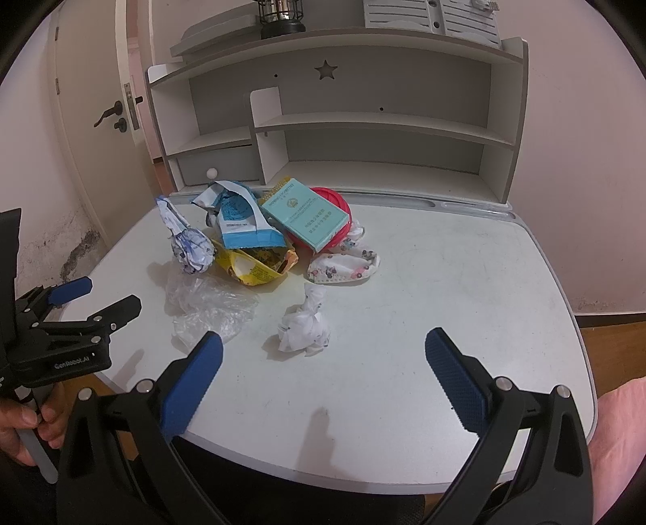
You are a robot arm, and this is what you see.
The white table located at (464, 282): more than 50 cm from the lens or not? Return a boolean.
false
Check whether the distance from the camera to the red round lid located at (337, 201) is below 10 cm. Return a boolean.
false
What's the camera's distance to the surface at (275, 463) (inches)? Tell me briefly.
The distance from the camera to the surface at (275, 463) is 5.4 in.
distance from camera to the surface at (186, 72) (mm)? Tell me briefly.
In camera coordinates, the surface at (186, 72) has a depth of 363 mm.
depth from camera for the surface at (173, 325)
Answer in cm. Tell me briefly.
The surface at (173, 325) appears at a camera distance of 23.8 cm.
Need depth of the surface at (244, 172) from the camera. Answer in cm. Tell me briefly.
The distance from the camera to the surface at (244, 172) is 48.2 cm.
